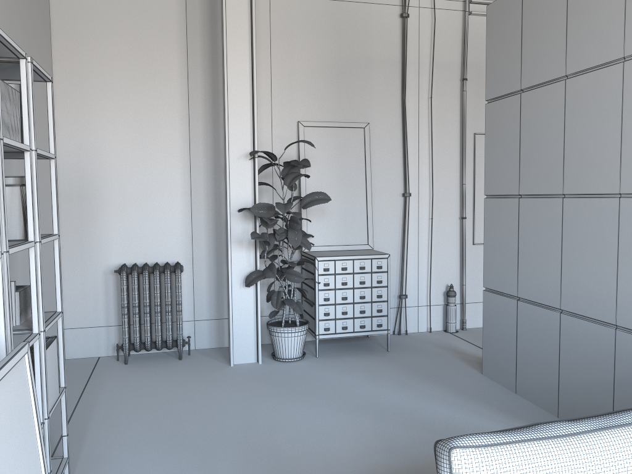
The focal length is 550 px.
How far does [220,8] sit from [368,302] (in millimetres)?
3422

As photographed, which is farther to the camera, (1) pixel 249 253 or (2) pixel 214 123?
(2) pixel 214 123

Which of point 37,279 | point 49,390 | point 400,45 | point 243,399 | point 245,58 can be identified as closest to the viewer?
point 37,279

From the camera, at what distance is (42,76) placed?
2775mm

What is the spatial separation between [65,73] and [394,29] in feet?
11.5

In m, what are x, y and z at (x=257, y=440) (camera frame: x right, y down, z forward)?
(-0.39, 1.36, 3.66)

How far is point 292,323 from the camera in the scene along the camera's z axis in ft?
18.3

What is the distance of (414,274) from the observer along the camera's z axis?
645 cm

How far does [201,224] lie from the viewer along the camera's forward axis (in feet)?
19.0

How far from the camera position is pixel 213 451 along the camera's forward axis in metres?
3.50

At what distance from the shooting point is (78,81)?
213 inches

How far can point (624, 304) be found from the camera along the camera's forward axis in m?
3.35

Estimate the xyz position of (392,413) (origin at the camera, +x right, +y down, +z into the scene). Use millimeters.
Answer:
(568, 1318, 4079)

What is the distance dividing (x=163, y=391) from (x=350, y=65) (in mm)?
3901

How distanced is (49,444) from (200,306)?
3.24 metres

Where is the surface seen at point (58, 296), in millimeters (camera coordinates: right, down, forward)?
(-1402, 325, 2985)

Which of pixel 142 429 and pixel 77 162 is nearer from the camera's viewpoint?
pixel 142 429

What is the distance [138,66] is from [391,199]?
3063 millimetres

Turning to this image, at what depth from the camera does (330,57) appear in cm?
602

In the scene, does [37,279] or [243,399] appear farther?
[243,399]

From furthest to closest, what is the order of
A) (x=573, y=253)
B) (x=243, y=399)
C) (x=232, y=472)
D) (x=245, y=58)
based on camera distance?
(x=245, y=58), (x=243, y=399), (x=573, y=253), (x=232, y=472)

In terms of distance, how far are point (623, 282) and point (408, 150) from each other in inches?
131

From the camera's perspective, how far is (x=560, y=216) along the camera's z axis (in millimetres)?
3890
